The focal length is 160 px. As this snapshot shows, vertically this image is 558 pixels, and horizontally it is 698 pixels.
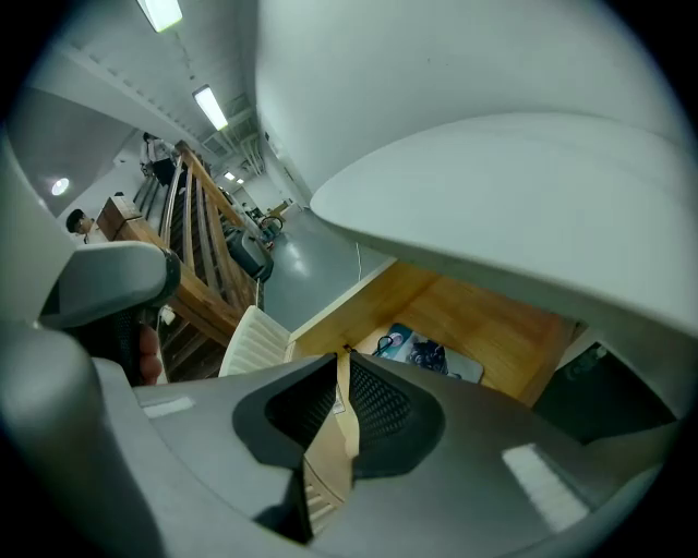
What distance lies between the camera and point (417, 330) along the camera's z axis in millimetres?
245

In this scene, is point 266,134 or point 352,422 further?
point 266,134

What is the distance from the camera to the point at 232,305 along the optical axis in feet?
3.46

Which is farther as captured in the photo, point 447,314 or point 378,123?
point 378,123

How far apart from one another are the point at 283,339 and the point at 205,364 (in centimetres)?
153.1

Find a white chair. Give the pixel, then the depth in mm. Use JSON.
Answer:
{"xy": [257, 343], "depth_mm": 178}

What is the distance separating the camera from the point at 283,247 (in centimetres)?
252.4

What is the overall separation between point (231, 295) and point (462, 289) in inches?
55.32

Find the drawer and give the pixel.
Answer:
[491, 316]

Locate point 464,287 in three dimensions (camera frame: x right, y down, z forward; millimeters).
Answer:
(205, 23, 251)

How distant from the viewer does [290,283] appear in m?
1.63

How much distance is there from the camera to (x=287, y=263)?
6.640ft

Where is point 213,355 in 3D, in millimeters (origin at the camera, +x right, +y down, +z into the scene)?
(-1105, 684, 1071)

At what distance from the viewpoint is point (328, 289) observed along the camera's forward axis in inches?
50.91

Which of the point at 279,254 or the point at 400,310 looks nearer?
the point at 400,310

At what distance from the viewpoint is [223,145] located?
91.63 inches

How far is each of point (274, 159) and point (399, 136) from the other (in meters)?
3.27

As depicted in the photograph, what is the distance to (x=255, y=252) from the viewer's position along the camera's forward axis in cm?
192.5

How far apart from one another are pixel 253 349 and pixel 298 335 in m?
0.07

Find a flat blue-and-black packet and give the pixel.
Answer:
(421,350)
